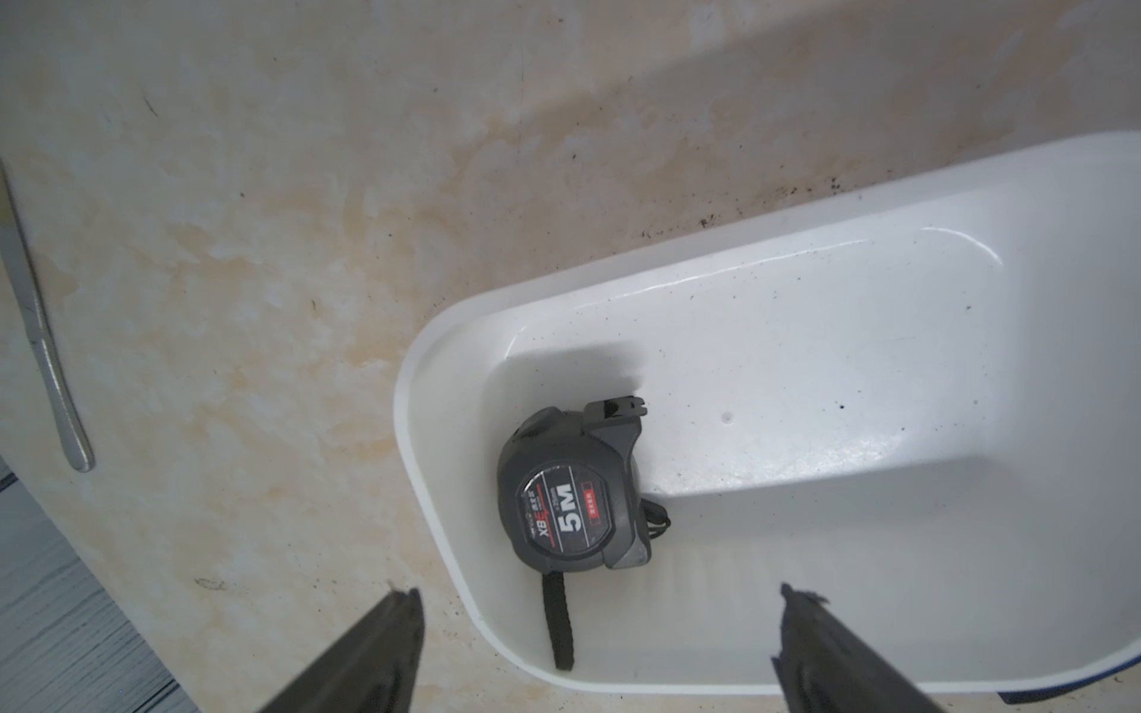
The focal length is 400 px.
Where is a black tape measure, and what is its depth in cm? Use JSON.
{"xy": [576, 516], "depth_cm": 16.9}
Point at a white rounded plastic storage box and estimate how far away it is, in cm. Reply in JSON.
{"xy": [877, 352], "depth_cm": 16.6}
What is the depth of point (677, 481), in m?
0.202
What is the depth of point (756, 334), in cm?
17.1
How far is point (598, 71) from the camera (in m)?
0.150
